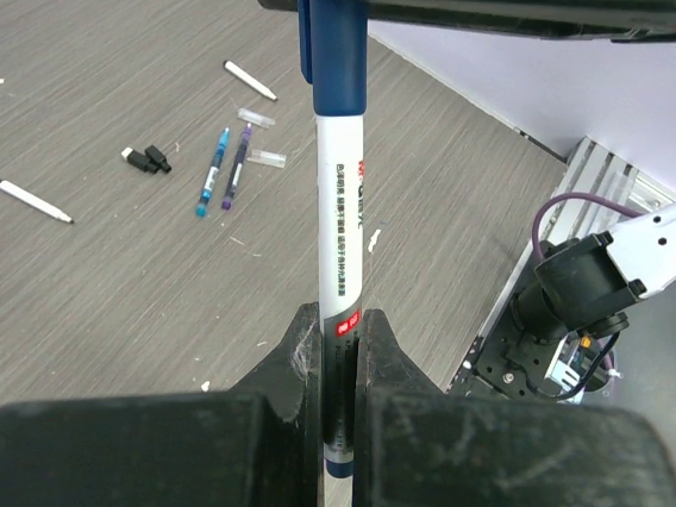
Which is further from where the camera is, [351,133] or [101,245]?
[101,245]

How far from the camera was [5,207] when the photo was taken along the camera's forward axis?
46.3cm

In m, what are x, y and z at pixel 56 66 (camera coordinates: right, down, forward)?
(-0.331, -0.220, 0.550)

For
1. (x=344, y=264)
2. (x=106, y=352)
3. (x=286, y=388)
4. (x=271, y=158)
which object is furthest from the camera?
(x=271, y=158)

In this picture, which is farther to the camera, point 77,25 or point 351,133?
point 77,25

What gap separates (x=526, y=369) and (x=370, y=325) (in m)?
0.421

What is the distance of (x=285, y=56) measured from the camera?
62.6 cm

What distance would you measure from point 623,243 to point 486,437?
40.6cm

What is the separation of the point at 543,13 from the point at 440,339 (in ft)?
1.450

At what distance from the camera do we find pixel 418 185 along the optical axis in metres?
0.575

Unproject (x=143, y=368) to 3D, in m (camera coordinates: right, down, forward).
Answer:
(-0.177, 0.104, 0.422)

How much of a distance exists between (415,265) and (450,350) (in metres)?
0.100

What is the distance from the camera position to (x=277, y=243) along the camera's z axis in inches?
19.82

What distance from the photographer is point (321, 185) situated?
10.0 cm

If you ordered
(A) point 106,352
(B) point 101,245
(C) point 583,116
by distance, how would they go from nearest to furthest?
(A) point 106,352 → (B) point 101,245 → (C) point 583,116

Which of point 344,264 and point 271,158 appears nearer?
point 344,264

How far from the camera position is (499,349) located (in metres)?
0.489

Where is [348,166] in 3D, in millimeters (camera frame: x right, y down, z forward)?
(2, -18, 97)

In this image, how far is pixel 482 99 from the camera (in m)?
0.723

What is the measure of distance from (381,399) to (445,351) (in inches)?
18.47

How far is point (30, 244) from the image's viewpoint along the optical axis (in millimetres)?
452

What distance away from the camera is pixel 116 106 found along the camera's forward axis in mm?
540

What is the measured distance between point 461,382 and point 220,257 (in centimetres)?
27.9
